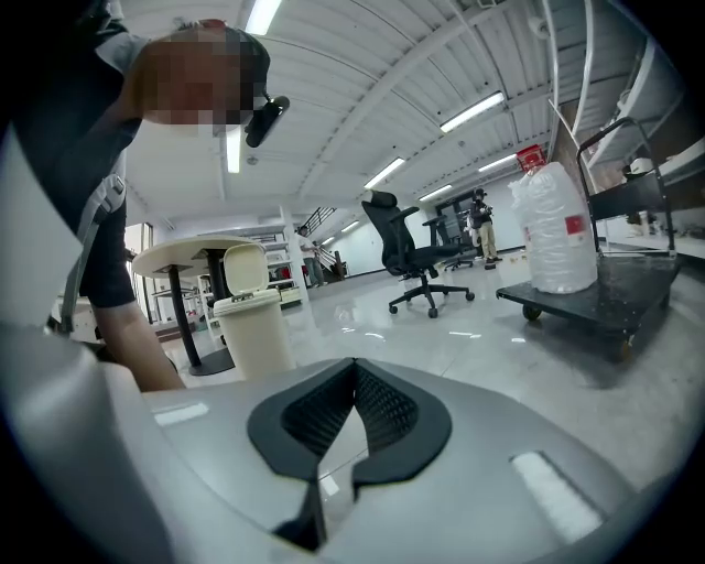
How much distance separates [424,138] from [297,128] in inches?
99.52

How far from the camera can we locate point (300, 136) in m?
2.219

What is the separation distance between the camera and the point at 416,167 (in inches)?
154.06

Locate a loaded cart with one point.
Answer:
(600, 290)

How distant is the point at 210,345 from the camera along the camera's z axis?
4.611ft

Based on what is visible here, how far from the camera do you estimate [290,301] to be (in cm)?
331.3

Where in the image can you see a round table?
[194,255]

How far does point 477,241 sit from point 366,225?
11.947ft

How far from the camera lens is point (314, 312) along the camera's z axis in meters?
2.310

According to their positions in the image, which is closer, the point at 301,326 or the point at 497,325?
the point at 497,325

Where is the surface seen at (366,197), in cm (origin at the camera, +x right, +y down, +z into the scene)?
(23.8, -256.4, 495.7)

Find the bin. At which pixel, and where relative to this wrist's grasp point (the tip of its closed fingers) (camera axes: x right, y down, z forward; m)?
(252, 325), offset (-0.308, 0.086, 0.331)

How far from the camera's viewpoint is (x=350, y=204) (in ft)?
16.610

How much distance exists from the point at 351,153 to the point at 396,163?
936mm

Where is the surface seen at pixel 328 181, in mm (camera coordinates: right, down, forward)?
(-755, -2464, 3821)

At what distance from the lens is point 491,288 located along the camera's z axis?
130.3 cm

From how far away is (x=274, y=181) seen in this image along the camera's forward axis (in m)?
3.227

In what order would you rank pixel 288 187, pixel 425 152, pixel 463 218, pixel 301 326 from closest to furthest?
pixel 301 326, pixel 425 152, pixel 288 187, pixel 463 218

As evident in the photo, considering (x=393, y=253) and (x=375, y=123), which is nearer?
(x=393, y=253)

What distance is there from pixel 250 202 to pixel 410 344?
447.7 cm

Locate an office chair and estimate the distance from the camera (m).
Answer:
(414, 259), 1.110 m
